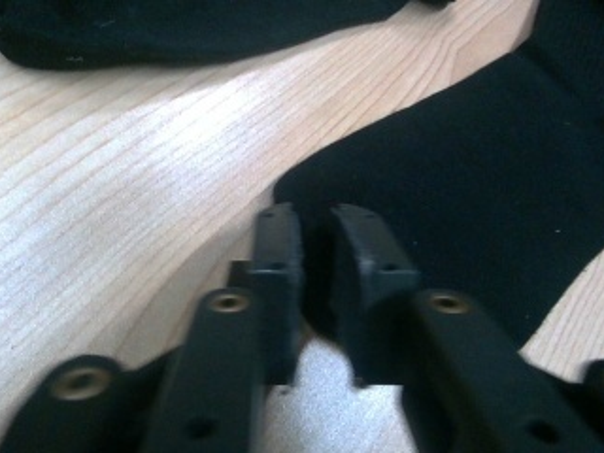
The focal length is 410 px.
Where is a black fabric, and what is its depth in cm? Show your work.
Position in the image: (506, 174)
Edges: (444, 91), (571, 279)
Apparent size = sqrt((571 - 444)^2 + (279 - 91)^2) = 227 px
Real size: about 8.0 cm
Depth = focal length * real size / apparent size = 410 * 8.0 / 227 = 14.4 cm
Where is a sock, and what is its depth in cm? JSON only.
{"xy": [50, 33], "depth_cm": 10.8}
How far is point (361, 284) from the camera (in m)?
0.075
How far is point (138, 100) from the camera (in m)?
0.120
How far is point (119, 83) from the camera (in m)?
0.120
